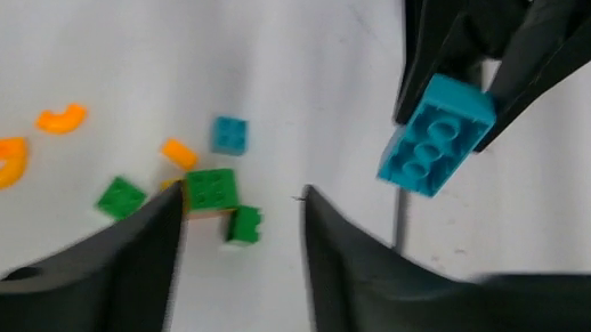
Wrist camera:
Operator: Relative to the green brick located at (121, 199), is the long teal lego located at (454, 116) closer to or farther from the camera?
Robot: closer
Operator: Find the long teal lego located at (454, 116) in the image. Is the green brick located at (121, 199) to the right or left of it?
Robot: left
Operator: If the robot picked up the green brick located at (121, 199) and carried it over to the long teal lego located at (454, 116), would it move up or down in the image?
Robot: up
